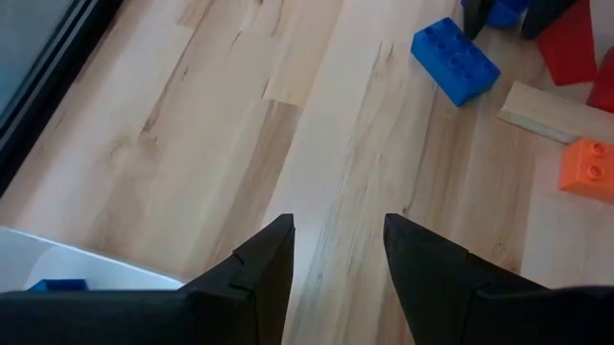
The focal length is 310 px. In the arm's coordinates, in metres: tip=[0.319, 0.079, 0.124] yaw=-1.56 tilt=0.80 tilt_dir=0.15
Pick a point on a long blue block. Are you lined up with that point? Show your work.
Long blue block: at (465, 73)
Where the gripper would land, going straight down: (349, 274)
Gap right in the picture ~ 0.092 m
Gap up in the picture ~ 0.132 m
Picture right, in the arm's axes = (cos(yaw), sin(yaw)) = (cos(-1.56), sin(-1.56)) = (0.011, -1.000)
Picture up, in the arm's axes = (-sin(yaw), cos(yaw)) = (1.000, 0.011)
Move = gap right * picture right + gap up * picture up = 0.092 * (0.011, -1.000) + 0.132 * (1.000, 0.011) = (0.133, -0.091) m
Goal = tip + move = (0.319, 0.079) + (0.133, -0.091) = (0.452, -0.012) m
Length of the move = sqrt(0.133**2 + (-0.091)**2) = 0.161 m
Lined up (within 0.02 m)? 0.161 >= 0.02, so no
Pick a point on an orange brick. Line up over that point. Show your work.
Orange brick: at (587, 169)
Where the gripper would land, going straight down: (349, 274)
Gap right in the picture ~ 0.153 m
Gap up in the picture ~ 0.056 m
Picture right, in the arm's axes = (cos(yaw), sin(yaw)) = (cos(-1.56), sin(-1.56)) = (0.011, -1.000)
Picture up, in the arm's axes = (-sin(yaw), cos(yaw)) = (1.000, 0.011)
Move = gap right * picture right + gap up * picture up = 0.153 * (0.011, -1.000) + 0.056 * (1.000, 0.011) = (0.058, -0.152) m
Goal = tip + move = (0.319, 0.079) + (0.058, -0.152) = (0.377, -0.073) m
Length of the move = sqrt(0.058**2 + (-0.152)**2) = 0.163 m
Already lined up (within 0.02 m)? 0.163 >= 0.02, so no
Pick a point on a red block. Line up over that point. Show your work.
Red block: at (566, 41)
Where the gripper would land, going straight down: (349, 274)
Gap right in the picture ~ 0.173 m
Gap up in the picture ~ 0.160 m
Picture right, in the arm's axes = (cos(yaw), sin(yaw)) = (cos(-1.56), sin(-1.56)) = (0.011, -1.000)
Picture up, in the arm's axes = (-sin(yaw), cos(yaw)) = (1.000, 0.011)
Move = gap right * picture right + gap up * picture up = 0.173 * (0.011, -1.000) + 0.160 * (1.000, 0.011) = (0.162, -0.171) m
Goal = tip + move = (0.319, 0.079) + (0.162, -0.171) = (0.481, -0.092) m
Length of the move = sqrt(0.162**2 + (-0.171)**2) = 0.236 m
Already lined up (within 0.02 m)? 0.236 >= 0.02, so no
